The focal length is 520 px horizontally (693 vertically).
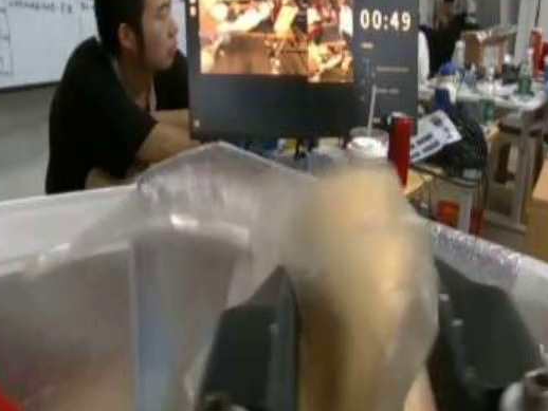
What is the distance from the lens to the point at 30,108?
2.63m

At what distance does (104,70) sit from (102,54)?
39 mm

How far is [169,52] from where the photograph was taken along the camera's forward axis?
1.59m

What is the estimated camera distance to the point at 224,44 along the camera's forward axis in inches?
50.86

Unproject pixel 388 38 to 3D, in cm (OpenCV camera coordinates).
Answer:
(29.8, -32.2, 133.4)

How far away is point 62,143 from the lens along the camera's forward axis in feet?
5.41

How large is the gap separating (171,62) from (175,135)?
9.06 inches

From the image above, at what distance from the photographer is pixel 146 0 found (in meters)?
1.51

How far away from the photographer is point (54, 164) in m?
1.70

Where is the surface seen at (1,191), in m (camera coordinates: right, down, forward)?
(-1.316, -0.045, 2.596)

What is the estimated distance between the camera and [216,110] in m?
1.31

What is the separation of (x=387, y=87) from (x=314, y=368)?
128.8cm

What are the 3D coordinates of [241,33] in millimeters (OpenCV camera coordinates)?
(-76, -313, 1291)

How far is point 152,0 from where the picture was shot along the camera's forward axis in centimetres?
151.8

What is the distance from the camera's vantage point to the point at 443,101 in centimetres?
190.5

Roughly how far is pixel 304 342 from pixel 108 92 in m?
1.56

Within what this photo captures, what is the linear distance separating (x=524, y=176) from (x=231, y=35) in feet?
8.84
